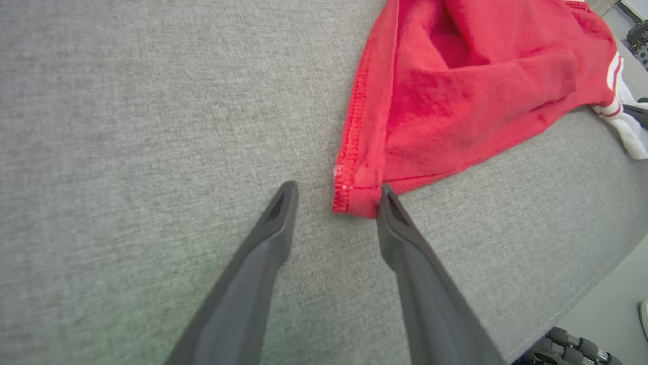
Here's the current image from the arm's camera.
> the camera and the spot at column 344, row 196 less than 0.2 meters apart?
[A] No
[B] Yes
[B] Yes
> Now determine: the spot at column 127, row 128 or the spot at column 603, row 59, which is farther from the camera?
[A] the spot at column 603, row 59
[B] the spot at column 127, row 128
[A] the spot at column 603, row 59
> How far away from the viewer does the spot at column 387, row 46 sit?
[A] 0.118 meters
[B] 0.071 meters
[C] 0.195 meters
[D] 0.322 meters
[A] 0.118 meters
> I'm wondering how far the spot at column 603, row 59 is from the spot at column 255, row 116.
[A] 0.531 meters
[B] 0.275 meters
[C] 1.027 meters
[B] 0.275 meters
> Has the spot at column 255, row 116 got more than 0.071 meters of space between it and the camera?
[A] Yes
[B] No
[A] Yes
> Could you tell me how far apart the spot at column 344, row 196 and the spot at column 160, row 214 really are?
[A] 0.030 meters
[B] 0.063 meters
[B] 0.063 meters
